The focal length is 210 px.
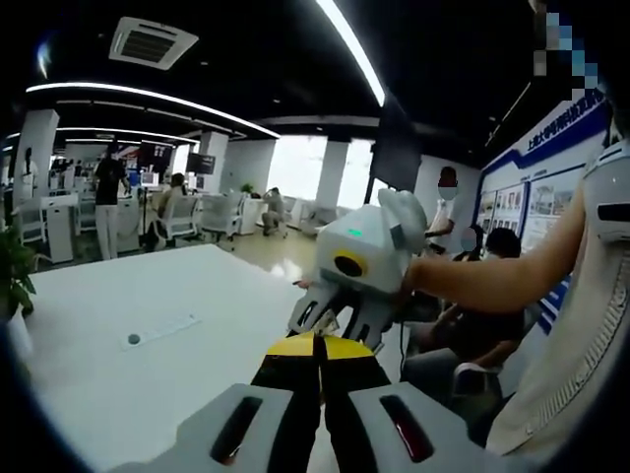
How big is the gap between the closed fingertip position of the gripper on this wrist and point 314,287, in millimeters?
67

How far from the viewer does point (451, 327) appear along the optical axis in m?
0.92

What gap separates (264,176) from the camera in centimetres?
561.1

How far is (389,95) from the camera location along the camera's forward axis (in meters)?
0.63

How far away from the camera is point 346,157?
484.9 cm

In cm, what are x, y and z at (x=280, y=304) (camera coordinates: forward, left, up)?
(73.3, 14.4, -24.7)

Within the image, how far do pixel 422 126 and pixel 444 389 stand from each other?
3.81 meters

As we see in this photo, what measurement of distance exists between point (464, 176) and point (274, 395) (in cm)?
498.8

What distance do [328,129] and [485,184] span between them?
3.83m

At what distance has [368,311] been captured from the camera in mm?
182

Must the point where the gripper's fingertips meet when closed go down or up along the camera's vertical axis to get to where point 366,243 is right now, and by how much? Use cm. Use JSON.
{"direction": "up", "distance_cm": 4.6}

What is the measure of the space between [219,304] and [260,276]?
0.983 ft

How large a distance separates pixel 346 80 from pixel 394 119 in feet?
8.63

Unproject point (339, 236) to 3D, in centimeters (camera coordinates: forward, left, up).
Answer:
(14.6, -1.4, 0.0)

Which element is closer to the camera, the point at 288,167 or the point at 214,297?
the point at 214,297

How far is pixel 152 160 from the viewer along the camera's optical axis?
89.19 inches

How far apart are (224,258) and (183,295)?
0.42 metres

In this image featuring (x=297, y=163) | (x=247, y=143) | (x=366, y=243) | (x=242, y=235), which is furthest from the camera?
(x=247, y=143)

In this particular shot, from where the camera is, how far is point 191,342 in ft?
1.39

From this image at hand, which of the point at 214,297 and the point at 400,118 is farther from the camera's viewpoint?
the point at 400,118

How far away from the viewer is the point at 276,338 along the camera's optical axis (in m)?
0.55

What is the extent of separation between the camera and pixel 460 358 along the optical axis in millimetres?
704

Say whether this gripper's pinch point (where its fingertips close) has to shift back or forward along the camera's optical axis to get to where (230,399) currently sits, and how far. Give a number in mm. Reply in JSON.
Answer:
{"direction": "back", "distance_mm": 76}

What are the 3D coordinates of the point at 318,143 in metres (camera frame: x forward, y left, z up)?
(5.068, 0.015, 2.439)

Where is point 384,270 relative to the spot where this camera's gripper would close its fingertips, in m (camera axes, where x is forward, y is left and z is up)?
(0.016, -0.049, 0.027)

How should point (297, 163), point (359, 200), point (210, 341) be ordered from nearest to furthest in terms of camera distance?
point (210, 341) → point (359, 200) → point (297, 163)

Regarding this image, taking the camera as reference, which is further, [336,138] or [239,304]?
[336,138]
